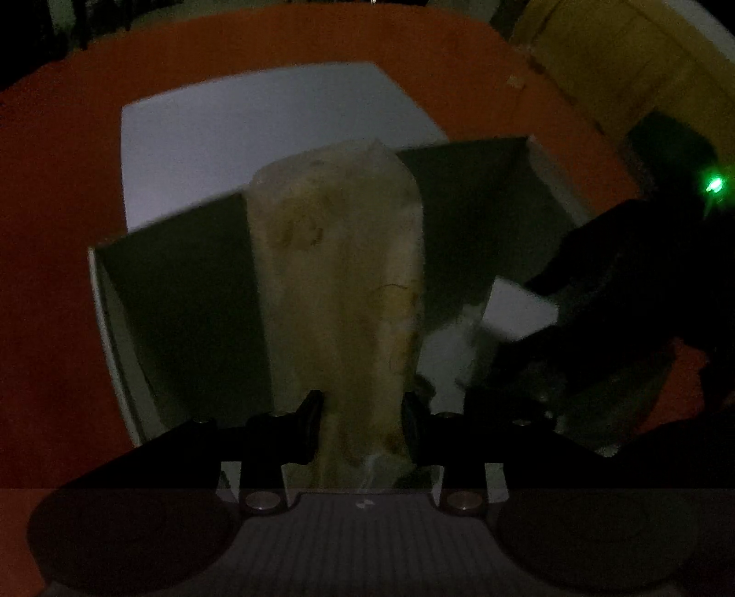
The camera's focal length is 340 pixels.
What's nearer the camera in this picture, pixel (444, 155) or pixel (332, 45)?
It looks like pixel (444, 155) is nearer.
Find the depth of the pale yellowish packet.
Somewhere near 14.9 cm.
